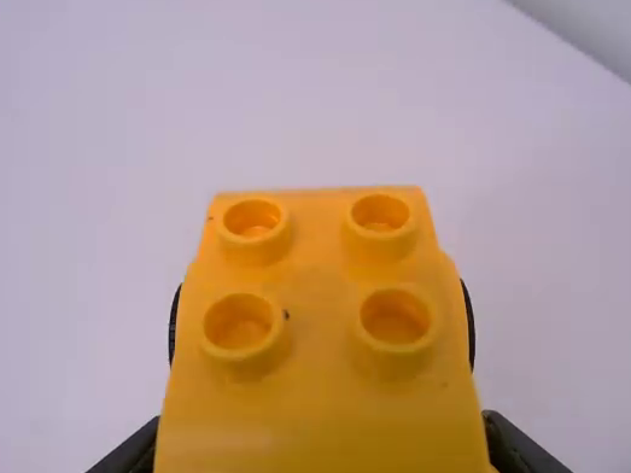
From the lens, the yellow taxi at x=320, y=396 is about 64 mm away.
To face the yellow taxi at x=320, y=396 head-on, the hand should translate 1 mm to the left and 29 mm up.
